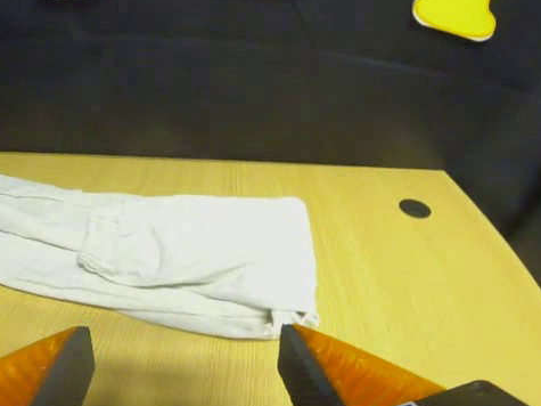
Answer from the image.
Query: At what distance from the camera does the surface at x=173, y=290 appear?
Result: approx. 15.3 inches
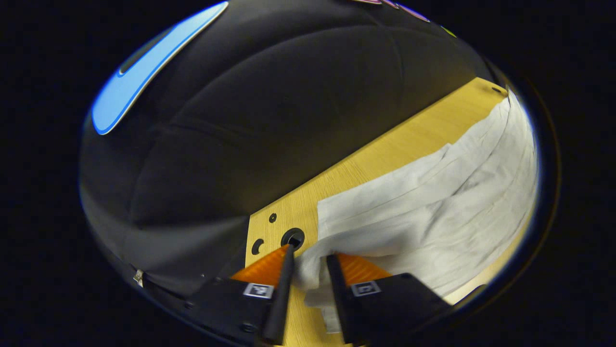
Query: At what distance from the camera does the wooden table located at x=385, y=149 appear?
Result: approx. 10.9 inches
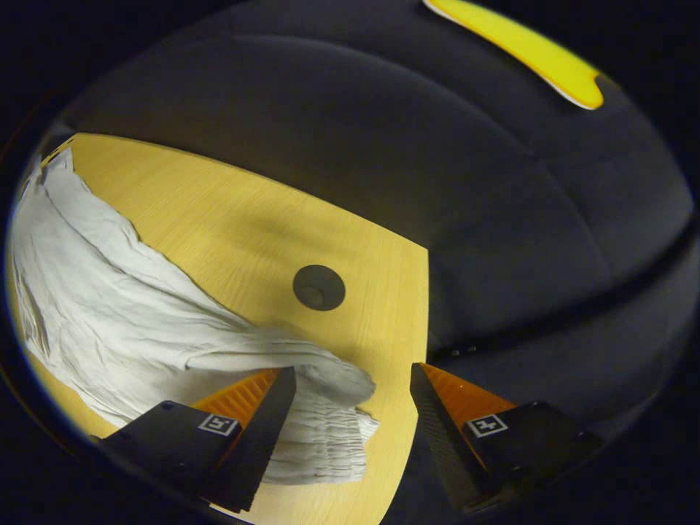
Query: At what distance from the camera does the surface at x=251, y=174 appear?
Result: approx. 12.1 inches
